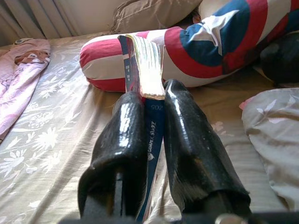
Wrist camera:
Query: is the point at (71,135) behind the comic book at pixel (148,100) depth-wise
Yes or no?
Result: Yes.
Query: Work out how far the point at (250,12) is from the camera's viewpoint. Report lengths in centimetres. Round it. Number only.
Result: 51
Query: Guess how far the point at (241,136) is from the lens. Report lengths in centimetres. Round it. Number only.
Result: 49
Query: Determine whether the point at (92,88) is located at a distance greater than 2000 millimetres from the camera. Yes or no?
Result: No.
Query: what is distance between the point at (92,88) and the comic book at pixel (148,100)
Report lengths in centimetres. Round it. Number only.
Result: 73
